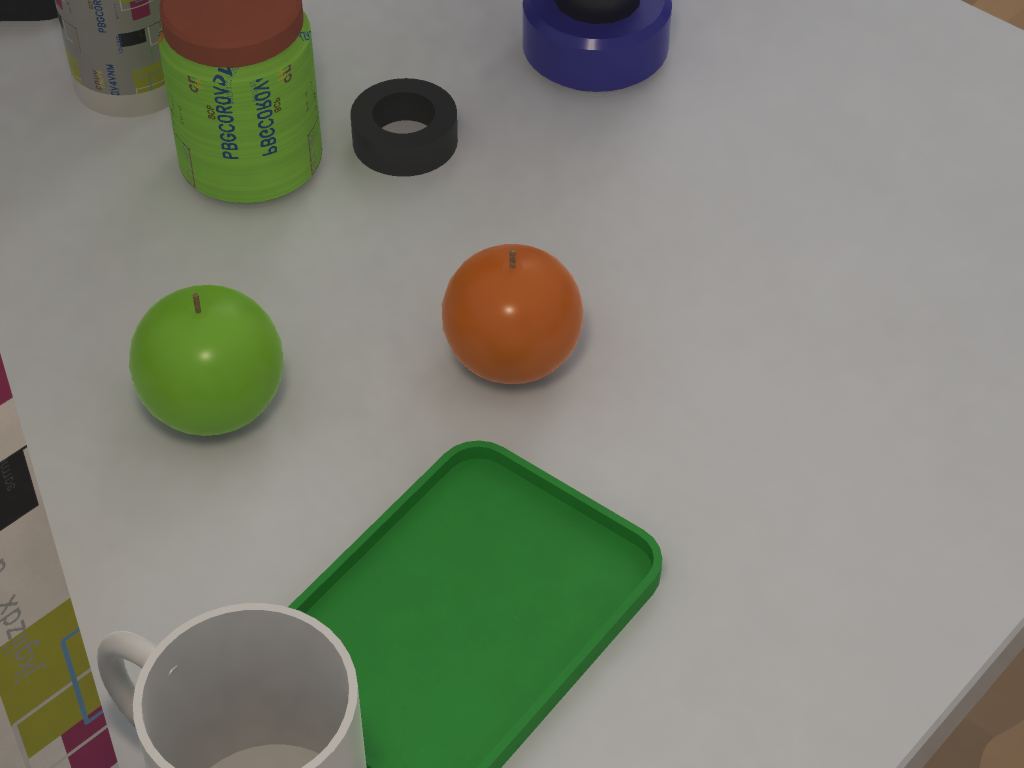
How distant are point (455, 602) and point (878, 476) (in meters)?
0.197

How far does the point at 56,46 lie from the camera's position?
3.497ft

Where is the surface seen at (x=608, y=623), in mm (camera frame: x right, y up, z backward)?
(39, -97, -803)

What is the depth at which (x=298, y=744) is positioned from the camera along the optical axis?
0.772 metres

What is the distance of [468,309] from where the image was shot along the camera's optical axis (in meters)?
0.868

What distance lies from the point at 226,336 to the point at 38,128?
0.243 meters

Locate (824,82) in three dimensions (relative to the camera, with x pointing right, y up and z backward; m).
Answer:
(0.166, 0.160, -1.046)

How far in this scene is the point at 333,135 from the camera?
3.340 ft

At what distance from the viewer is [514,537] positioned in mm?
842

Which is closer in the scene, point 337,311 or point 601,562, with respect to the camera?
point 601,562

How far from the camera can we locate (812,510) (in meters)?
0.856

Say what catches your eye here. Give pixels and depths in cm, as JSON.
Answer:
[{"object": "mug", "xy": [239, 691], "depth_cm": 74.3}, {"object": "jar", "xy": [241, 95], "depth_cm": 92.5}]

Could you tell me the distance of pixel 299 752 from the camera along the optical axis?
0.771 metres

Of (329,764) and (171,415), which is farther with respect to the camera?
(171,415)

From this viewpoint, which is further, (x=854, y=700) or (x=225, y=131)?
(x=225, y=131)

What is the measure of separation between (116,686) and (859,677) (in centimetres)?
29.5

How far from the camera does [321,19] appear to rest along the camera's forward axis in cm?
108.1

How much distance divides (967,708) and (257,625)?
0.301 meters
